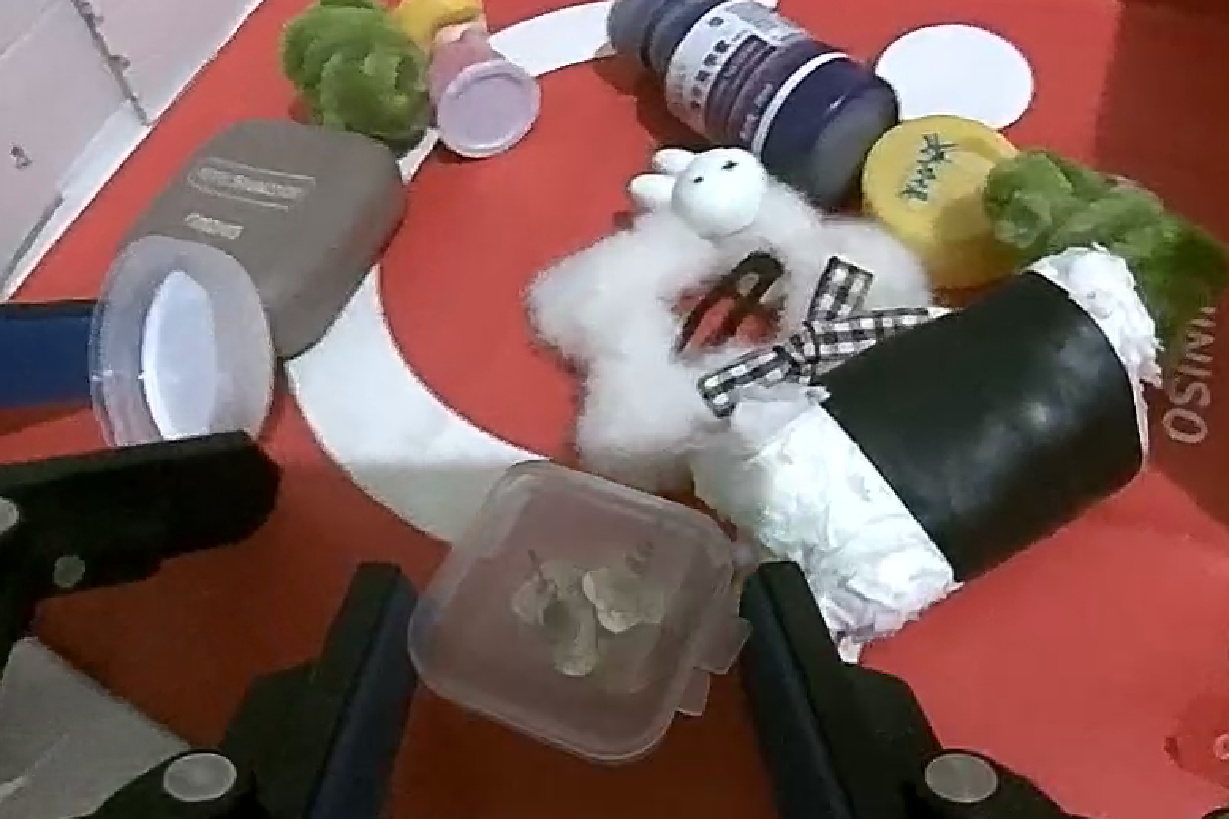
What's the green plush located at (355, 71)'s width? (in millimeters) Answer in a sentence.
The physical width of the green plush located at (355, 71) comes out to 24 millimeters.
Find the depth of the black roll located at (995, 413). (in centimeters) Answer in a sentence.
The estimated depth of the black roll located at (995, 413) from the camera is 11.2 centimeters.
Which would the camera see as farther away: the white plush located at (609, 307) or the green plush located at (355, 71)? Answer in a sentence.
From the camera's viewpoint, the farther of the white plush located at (609, 307) and the green plush located at (355, 71) is the green plush.
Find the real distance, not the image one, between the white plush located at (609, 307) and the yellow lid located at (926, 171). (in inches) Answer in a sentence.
Measured in 3D, the distance from the white plush located at (609, 307) to the yellow lid located at (926, 171) is 2.3 inches.
